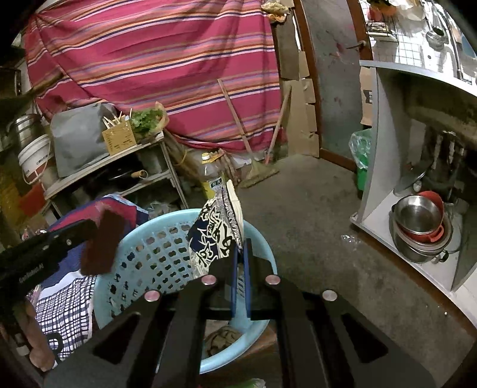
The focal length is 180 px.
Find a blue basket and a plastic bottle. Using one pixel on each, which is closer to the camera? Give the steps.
Blue basket: pixel (151, 259), depth ≈ 29.7 cm
Plastic bottle: pixel (212, 178), depth ≈ 116.4 cm
Compare the depths: 29.7 < 116.4
Closer to the camera: blue basket
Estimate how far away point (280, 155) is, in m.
1.598
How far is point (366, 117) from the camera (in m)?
0.882
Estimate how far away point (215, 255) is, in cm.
14.4
